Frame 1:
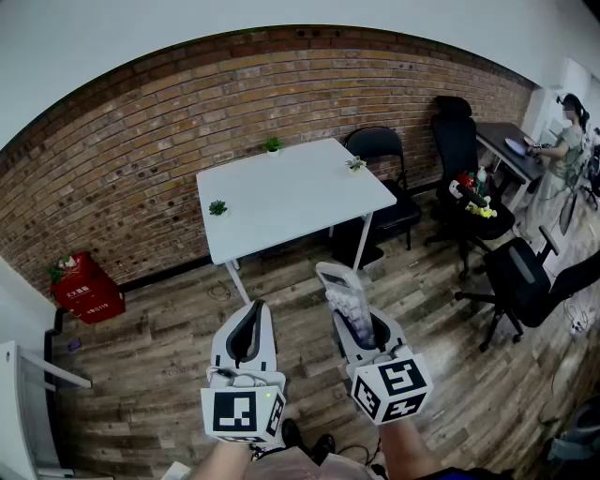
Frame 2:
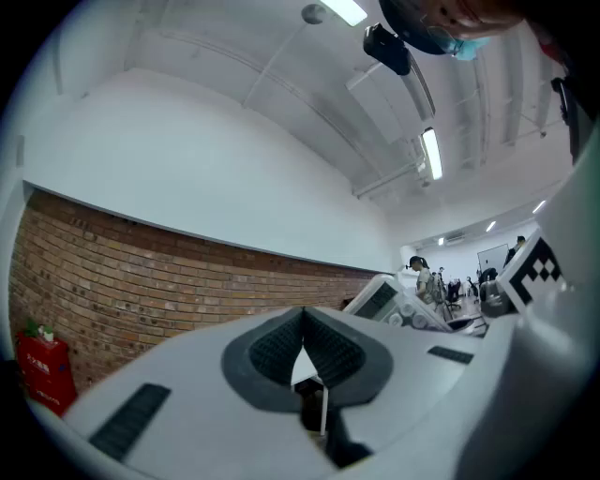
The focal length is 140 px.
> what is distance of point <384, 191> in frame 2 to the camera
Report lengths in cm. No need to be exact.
272
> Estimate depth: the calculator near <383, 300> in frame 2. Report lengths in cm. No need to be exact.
15
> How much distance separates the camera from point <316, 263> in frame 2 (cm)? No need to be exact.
152
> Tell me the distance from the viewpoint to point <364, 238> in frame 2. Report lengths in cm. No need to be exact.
216
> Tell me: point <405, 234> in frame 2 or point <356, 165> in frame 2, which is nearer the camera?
point <356, 165> in frame 2
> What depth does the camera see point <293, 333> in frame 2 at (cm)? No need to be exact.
9
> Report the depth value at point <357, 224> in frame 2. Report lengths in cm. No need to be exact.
213
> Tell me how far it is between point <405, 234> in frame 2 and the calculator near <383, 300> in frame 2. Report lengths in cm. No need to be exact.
370
